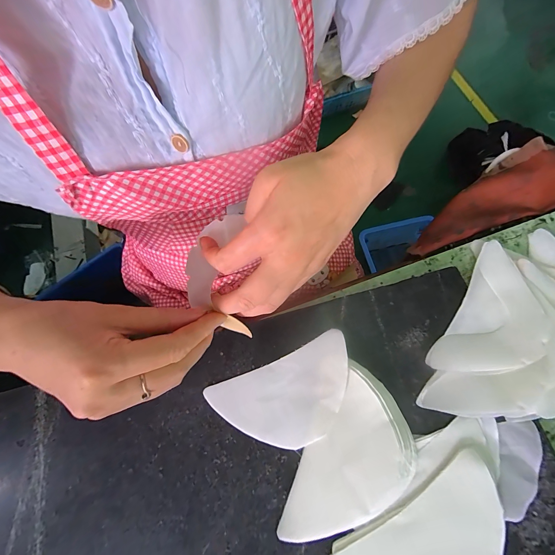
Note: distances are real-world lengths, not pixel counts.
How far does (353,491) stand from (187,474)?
0.499 ft

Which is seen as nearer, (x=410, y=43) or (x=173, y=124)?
(x=173, y=124)

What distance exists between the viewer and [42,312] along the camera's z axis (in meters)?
0.173

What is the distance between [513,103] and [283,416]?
6.415 feet

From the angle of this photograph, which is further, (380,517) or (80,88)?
(380,517)

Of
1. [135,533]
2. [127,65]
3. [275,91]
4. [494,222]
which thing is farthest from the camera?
[494,222]

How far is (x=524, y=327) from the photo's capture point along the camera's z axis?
0.909 ft

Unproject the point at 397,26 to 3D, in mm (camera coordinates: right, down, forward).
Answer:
(96, -200, 220)

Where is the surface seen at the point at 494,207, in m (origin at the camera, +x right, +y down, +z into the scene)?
(0.284, -0.091, 0.361)

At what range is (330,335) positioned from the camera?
0.934 feet

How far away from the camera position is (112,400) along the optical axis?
0.526ft

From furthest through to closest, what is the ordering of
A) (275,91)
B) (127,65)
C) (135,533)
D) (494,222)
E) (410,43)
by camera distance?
(494,222), (135,533), (410,43), (275,91), (127,65)

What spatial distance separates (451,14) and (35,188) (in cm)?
33.1

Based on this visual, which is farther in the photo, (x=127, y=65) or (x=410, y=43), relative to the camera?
(x=410, y=43)

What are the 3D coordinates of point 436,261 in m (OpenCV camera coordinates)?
(0.194, -0.019, 0.336)

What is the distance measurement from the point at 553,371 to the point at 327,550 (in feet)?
0.851

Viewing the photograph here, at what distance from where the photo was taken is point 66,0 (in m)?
0.133

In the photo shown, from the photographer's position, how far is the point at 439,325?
0.288 m

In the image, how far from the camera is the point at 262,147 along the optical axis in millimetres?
200

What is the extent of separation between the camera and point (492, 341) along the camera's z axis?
0.275m

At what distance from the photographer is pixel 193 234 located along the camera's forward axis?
310mm

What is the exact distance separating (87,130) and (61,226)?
3.438 feet
